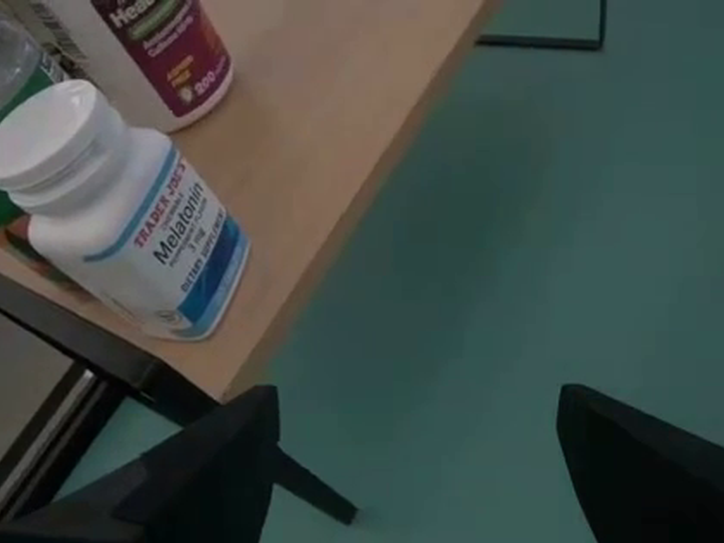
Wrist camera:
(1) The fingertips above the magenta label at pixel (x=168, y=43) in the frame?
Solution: no
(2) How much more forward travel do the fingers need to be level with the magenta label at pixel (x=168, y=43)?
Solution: about 18.2 cm
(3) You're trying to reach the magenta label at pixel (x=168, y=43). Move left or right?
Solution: left
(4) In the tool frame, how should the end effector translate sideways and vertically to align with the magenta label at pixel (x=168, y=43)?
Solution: 10.3 cm left and 8.5 cm up
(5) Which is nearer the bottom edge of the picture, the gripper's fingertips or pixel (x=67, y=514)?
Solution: pixel (x=67, y=514)
